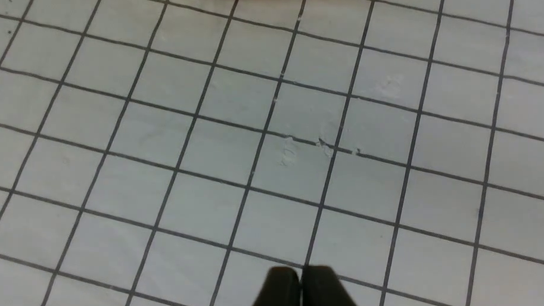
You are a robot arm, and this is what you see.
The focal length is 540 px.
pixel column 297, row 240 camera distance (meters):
0.328
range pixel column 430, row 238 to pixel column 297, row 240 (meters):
0.080
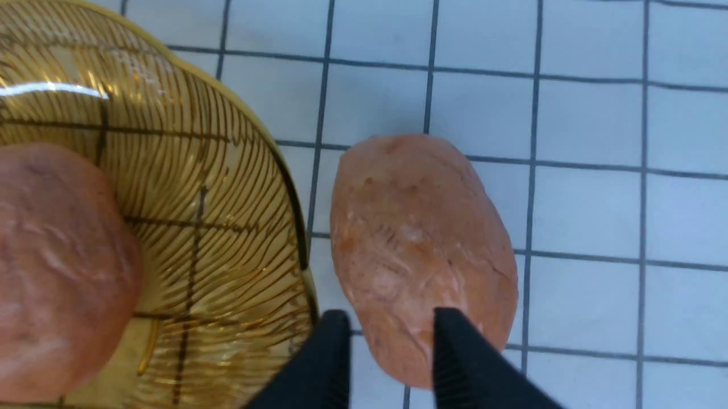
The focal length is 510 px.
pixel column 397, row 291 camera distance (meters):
0.162
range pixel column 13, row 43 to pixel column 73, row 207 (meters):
0.068
